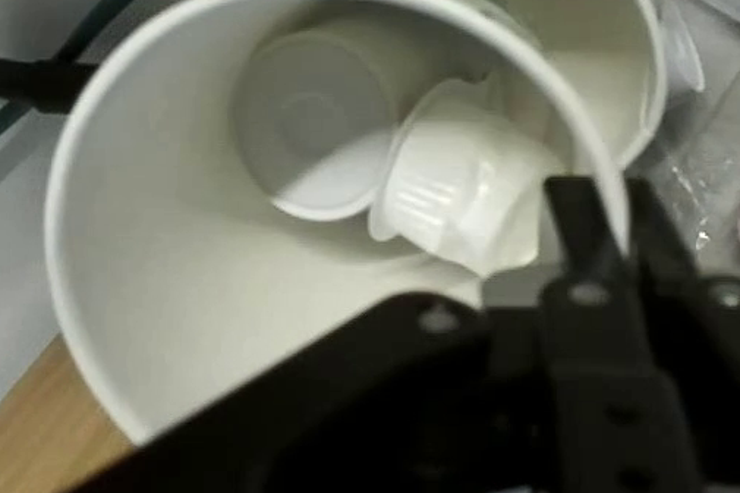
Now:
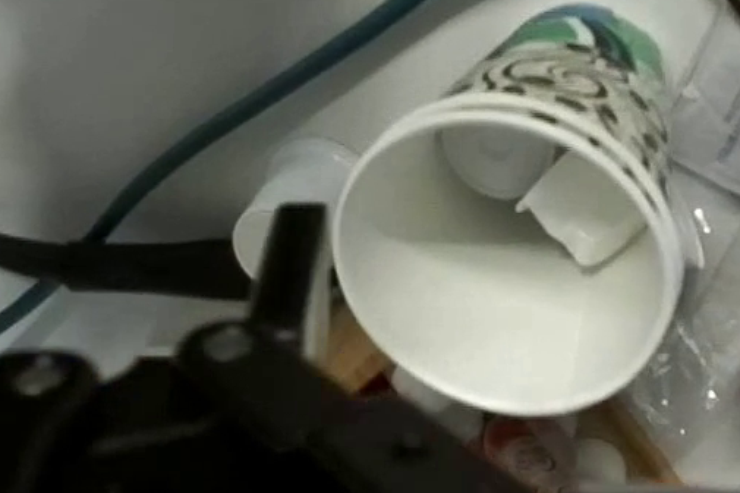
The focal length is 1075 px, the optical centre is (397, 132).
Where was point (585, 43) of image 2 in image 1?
out of view
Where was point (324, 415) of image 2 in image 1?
on the gripper
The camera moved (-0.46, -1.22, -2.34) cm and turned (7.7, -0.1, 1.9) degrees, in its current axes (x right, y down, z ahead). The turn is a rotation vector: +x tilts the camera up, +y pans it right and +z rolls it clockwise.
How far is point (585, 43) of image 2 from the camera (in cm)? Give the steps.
In image 1: out of view, so can't triangulate
Estimated depth ≈ 31.6 cm
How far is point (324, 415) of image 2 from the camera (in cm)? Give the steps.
In image 1: it moves with the camera, so can't triangulate
Estimated depth ≈ 9.7 cm
